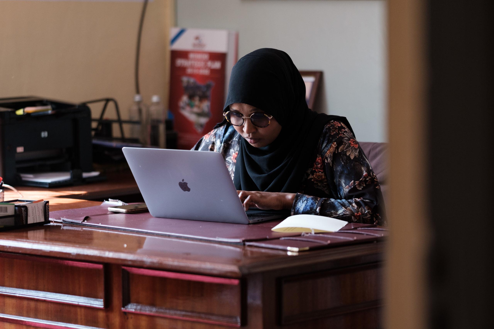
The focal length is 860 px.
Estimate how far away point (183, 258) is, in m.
1.656
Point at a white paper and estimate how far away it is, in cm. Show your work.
Position in the image: (54, 176)
Endpoints: (22, 178), (99, 173)
Apparent span = √((99 - 22)² + (178 - 173)²) = 77 px
Physical span ≈ 23.6 cm
Distance = focal length · physical span / apparent span = 860 · 23.6 / 77 = 263.6 cm
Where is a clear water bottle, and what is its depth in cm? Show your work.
Position in the image: (157, 123)
Endpoints: (155, 94), (158, 147)
Apparent span = √((158 - 155)² + (147 - 94)²) = 53 px
Physical span ≈ 20.2 cm
Distance = focal length · physical span / apparent span = 860 · 20.2 / 53 = 327.8 cm
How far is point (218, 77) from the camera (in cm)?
338.7
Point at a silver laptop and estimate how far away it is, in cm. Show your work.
Position in the image: (190, 186)
Endpoints: (123, 153), (286, 215)
Apparent span = √((286 - 123)² + (215 - 153)²) = 174 px
Physical span ≈ 38.7 cm
Distance = focal length · physical span / apparent span = 860 · 38.7 / 174 = 191.3 cm
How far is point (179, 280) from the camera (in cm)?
168.8
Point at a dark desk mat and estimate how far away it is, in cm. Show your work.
Position in the image: (220, 230)
Endpoints: (50, 215), (386, 235)
Apparent span = √((386 - 50)² + (235 - 215)²) = 337 px
Physical span ≈ 72.0 cm
Distance = focal length · physical span / apparent span = 860 · 72.0 / 337 = 183.7 cm
